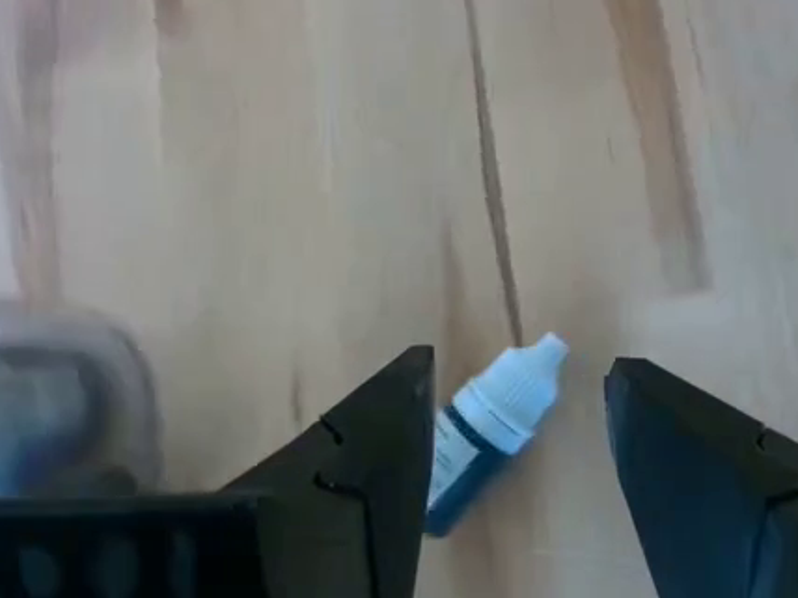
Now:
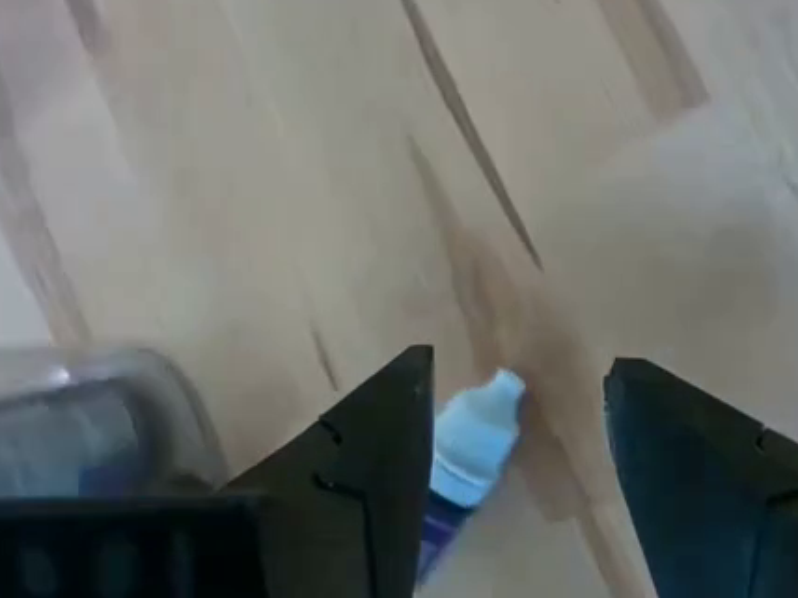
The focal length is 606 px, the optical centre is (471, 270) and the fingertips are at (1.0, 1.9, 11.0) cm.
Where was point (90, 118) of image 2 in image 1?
[137, 90]
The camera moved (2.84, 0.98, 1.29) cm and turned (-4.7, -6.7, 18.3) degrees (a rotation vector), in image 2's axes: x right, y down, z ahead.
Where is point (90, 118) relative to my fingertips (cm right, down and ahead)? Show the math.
Match in image 1: (137, 90)
Lens distortion: small
Corrected for the turn = (137, 90) rotated by (4.7, 6.7, -18.3) degrees = (173, 148)
Shift in x = 173 - 90 = 83 px
Pixels from centre = 173 - 471 = -298 px
Depth = (focal length · move right - pixels from centre · move ahead) / shift = (606 · 2.84 - (-298) · 1.29) / 83 = (1721.04 - (-384.42)) / 83 = 2105.46 / 83 = 25.4 cm
Right of the camera ≈ -16.2 cm
Down from the camera ≈ -6.4 cm
Offset = (right, down, depth) - fingertips = (-16.2, -6.4, 25.4) - (1.0, 1.9, 11.0) = (-17.2, -8.3, 14.4) cm
Between the fingers? no
